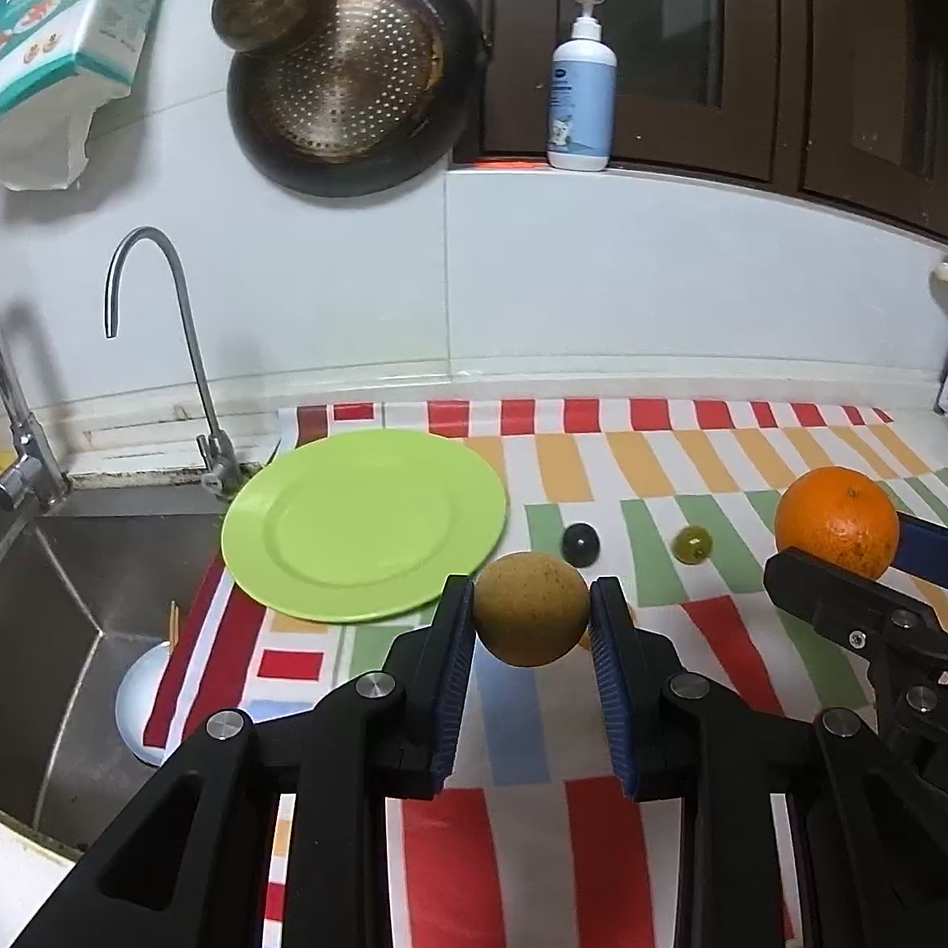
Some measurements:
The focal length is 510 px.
Relative to the round brown fruit seen at x=531, y=608, does the soap bottle seen at x=583, y=100 belong to the foreground or the background of the shot? -> The background.
Assuming the round brown fruit seen at x=531, y=608 and the soap bottle seen at x=583, y=100 were identical in real size, which would cover more pixels, the round brown fruit seen at x=531, y=608 or the soap bottle seen at x=583, y=100? -> The round brown fruit.
If each object's y is its pixel distance from the top edge of the image, which is nearer zero, the round brown fruit seen at x=531, y=608 or the soap bottle seen at x=583, y=100? -> The soap bottle.
